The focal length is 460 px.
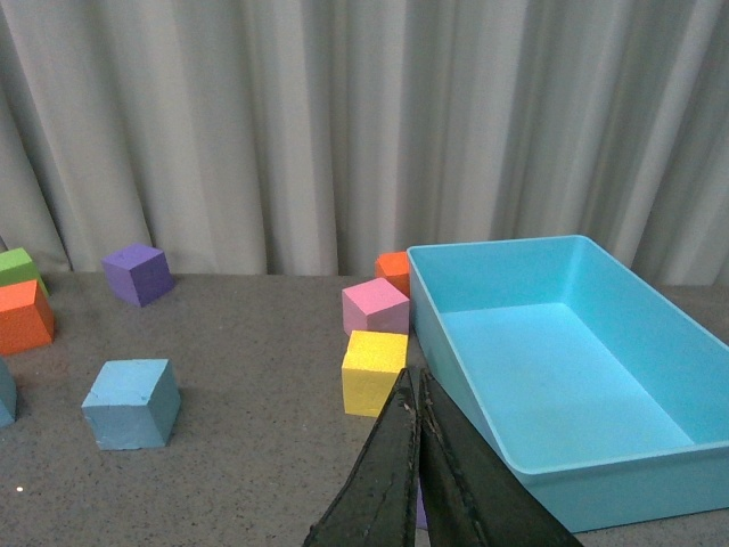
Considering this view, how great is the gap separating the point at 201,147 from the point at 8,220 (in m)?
0.320

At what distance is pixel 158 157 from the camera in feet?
2.079

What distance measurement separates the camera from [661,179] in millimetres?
616

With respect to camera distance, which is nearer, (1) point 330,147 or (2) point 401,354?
(2) point 401,354

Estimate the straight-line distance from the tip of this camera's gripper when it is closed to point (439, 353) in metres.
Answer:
0.357

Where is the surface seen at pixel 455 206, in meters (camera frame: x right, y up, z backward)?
(0.136, 0.110, -0.689)

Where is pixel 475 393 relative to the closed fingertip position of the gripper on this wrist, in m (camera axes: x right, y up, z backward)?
(0.076, -0.065, -0.246)

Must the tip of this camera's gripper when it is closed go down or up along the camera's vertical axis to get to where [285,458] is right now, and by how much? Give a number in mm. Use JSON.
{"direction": "down", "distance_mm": 141}

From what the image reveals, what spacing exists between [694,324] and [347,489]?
0.469 m

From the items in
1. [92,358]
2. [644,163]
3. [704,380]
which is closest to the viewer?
[704,380]

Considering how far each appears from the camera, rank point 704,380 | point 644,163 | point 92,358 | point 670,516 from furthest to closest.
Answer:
1. point 644,163
2. point 92,358
3. point 704,380
4. point 670,516

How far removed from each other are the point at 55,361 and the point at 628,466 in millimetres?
589

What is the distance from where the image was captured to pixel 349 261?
2.439 ft

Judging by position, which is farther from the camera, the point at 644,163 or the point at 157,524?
the point at 644,163

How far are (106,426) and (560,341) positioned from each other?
49.8cm

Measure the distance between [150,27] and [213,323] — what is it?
0.365 meters

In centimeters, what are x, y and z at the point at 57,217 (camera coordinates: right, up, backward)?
(-46.7, 9.4, -68.2)

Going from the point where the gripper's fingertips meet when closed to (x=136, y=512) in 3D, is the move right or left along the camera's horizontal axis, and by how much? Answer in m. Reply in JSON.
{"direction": "left", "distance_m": 0.196}

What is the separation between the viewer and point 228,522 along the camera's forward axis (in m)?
0.362

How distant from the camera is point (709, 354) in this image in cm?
40.3

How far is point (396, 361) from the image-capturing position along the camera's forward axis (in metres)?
0.432

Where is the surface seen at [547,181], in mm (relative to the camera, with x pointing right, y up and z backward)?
(263, 141, -653)

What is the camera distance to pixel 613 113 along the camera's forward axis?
0.586 m

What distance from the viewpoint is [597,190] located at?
2.119 ft

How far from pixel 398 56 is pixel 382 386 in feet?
1.304

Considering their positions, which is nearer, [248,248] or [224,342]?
[224,342]

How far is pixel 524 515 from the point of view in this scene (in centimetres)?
6.1
